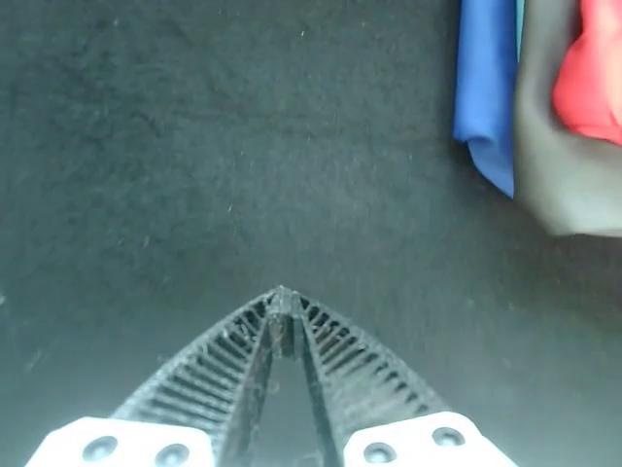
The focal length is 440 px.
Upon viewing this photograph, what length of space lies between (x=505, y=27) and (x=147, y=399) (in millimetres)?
225

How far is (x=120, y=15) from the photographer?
9.54 inches

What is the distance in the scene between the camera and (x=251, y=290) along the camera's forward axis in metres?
0.207

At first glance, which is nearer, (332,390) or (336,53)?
(332,390)

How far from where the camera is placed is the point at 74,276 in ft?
0.687

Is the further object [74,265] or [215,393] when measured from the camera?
[74,265]

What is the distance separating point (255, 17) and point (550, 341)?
8.63 inches

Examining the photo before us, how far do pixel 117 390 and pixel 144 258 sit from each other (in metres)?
0.060

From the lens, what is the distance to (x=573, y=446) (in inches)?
7.50

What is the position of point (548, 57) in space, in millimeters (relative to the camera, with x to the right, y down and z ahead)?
(96, -67, 175)

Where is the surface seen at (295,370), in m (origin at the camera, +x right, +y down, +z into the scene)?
(-0.004, 0.064, 0.199)

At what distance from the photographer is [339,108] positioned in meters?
0.228

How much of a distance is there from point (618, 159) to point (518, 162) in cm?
3.4

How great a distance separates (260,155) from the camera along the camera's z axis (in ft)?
0.731

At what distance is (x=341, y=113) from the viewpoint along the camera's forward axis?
0.747 ft

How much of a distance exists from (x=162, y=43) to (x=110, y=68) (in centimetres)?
3.1

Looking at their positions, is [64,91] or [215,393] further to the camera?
[64,91]

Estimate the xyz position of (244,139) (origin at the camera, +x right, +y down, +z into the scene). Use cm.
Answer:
(-3.1, -4.4, 22.5)

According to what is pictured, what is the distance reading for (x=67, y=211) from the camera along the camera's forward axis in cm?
21.7

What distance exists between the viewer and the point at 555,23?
17.3cm

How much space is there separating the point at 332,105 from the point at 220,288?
10.9 centimetres
